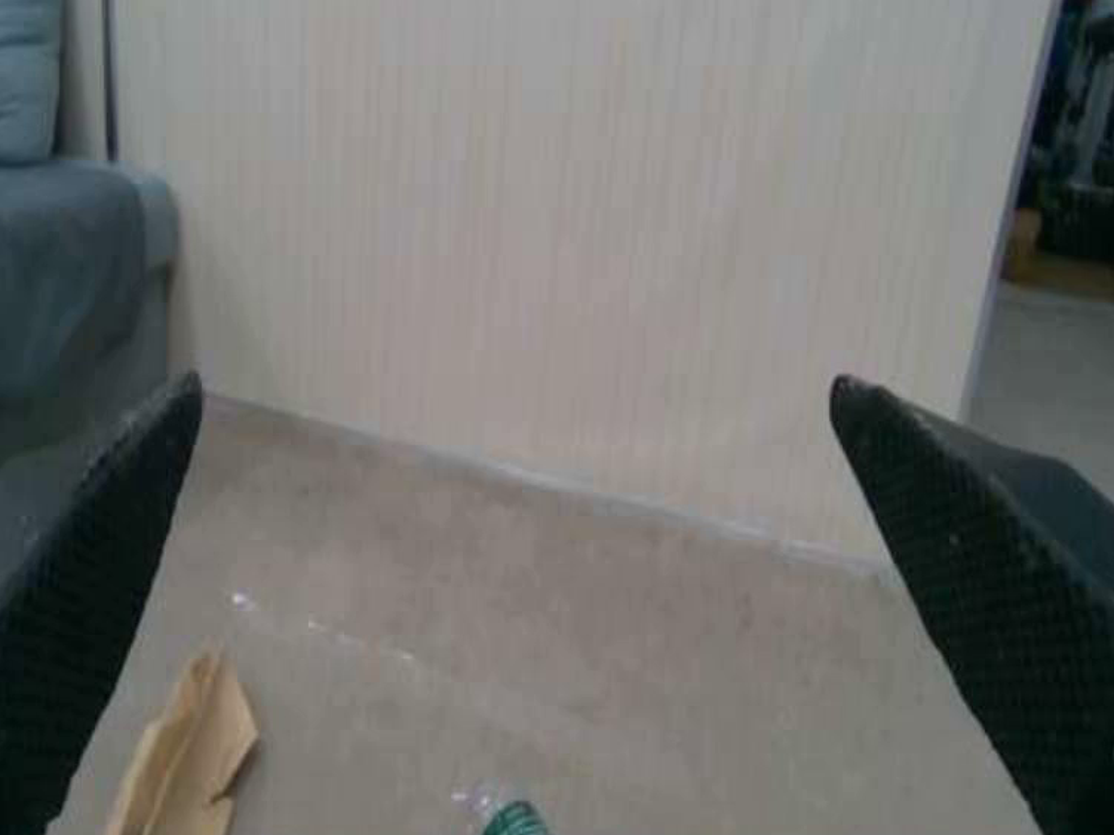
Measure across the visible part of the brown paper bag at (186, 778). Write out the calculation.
Real span ≈ 8.4 cm
Edge pixels: (132, 760), (233, 794)
Apparent span = √((233 − 132)² + (794 − 760)²) = 107 px
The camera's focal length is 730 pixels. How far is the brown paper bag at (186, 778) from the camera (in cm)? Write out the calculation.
Distance = focal length × real span ÷ apparent span = 730 × 8.4 ÷ 107 = 57.3 cm
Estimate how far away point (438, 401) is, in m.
1.153
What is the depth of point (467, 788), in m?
0.616
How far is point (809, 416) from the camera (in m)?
0.990
